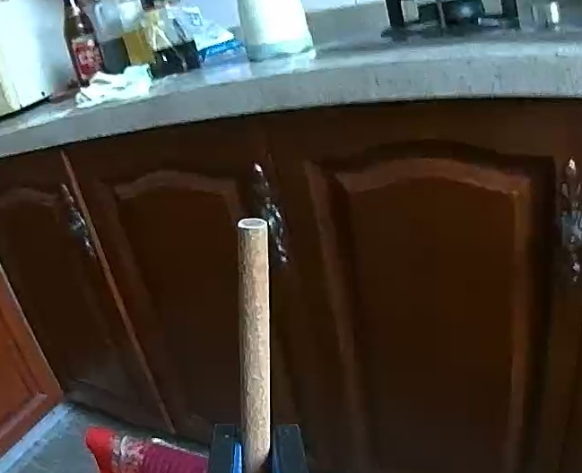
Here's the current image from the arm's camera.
camera-nearest of pixel (554, 166) and pixel (187, 411) - Pixel (554, 166)
true distance pixel (195, 311) to pixel (464, 269) - 48 cm
estimated depth of pixel (10, 46) - 117 cm
camera proximity pixel (282, 225) vs pixel (195, 311) - Pixel (282, 225)
